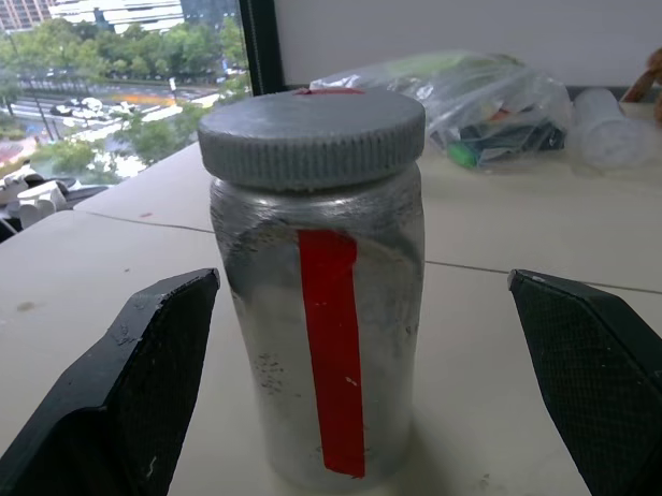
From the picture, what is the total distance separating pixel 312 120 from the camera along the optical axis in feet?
0.269

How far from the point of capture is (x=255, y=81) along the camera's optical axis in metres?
0.721

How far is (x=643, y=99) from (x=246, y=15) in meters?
0.567

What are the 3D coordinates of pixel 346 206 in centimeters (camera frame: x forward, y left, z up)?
(8.0, -0.3, 0.8)

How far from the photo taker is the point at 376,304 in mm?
93

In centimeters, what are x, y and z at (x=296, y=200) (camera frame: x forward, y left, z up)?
(7.9, 0.6, 0.9)

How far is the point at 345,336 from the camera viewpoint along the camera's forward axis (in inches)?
3.77

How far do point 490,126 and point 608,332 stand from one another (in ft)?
1.140

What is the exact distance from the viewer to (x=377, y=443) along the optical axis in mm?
121

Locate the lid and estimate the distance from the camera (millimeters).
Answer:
(311, 136), 74 millimeters

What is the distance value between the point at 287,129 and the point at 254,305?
0.039 m

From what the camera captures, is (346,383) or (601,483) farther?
(346,383)

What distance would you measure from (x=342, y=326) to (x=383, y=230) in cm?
2.5

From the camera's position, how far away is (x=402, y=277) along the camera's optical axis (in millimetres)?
93

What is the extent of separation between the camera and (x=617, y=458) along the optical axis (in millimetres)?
63

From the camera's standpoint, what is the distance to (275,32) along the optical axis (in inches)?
27.50

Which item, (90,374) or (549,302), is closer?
(90,374)

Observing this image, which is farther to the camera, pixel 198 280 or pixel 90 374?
pixel 198 280

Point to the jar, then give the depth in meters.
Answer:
[317,325], 0.093 meters
